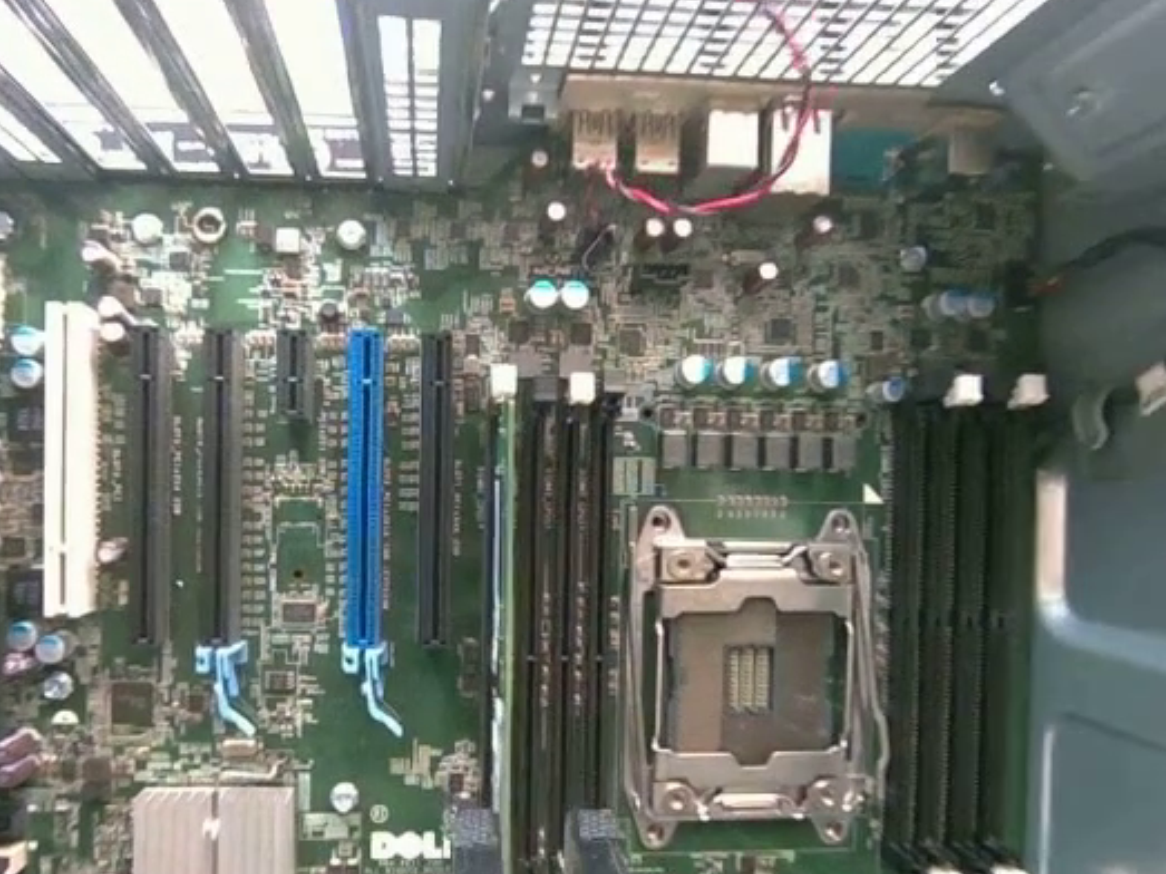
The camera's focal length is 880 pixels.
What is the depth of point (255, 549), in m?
0.259
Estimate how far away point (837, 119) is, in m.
0.245
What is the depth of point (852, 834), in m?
0.273
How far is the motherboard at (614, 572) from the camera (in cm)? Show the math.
True span ≈ 30.9 cm
Edges: (0, 592), (1020, 559)
Apparent span = sqrt((1020 - 0)^2 + (592 - 559)^2) = 1021 px
Distance = focal length * true span / apparent span = 880 * 30.9 / 1021 = 26.6 cm
